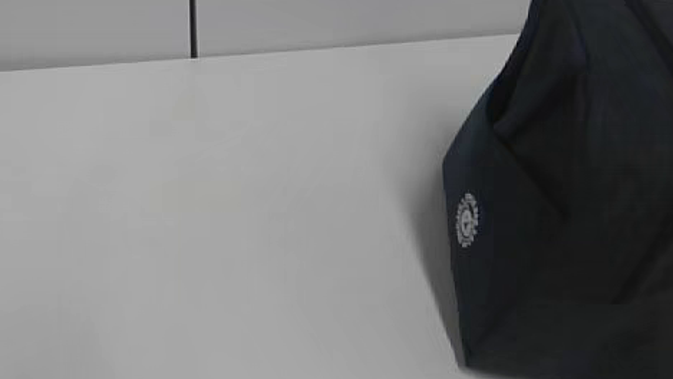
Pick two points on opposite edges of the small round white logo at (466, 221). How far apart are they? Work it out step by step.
Physical span ≈ 3.4 cm
Edge pixels: (466, 193), (466, 247)
Apparent span = 247 - 193 = 54 px
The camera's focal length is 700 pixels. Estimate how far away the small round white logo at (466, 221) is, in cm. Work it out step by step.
Depth = focal length * physical span / apparent span = 700 * 3.4 / 54 = 44.1 cm
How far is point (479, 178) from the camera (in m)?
0.427
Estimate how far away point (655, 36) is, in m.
0.370
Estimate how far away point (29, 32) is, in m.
0.672
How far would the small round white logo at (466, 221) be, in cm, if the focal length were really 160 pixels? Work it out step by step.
Depth = focal length * physical span / apparent span = 160 * 3.4 / 54 = 10.1 cm
